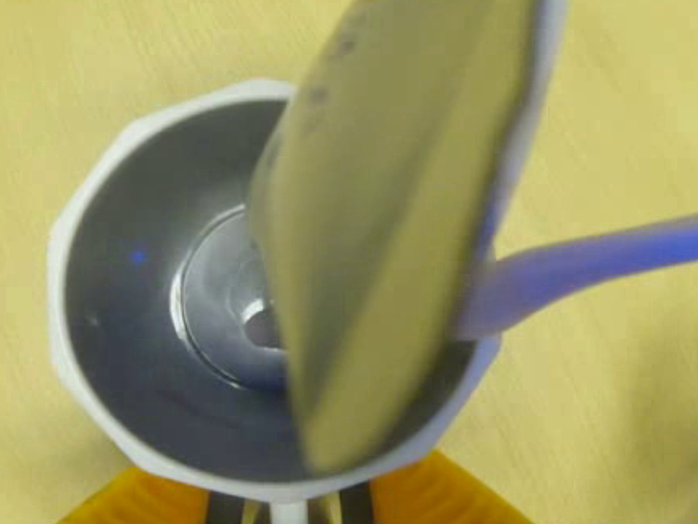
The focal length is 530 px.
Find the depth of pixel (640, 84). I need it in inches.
Approximately 7.9 inches.

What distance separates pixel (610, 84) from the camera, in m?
About 0.199 metres.

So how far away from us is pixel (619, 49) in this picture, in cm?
Its depth is about 20.2 centimetres.

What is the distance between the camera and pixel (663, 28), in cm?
Close to 20.7 centimetres.

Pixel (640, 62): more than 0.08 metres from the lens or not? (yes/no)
Yes.

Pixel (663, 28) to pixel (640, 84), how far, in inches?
About 2.1 inches.

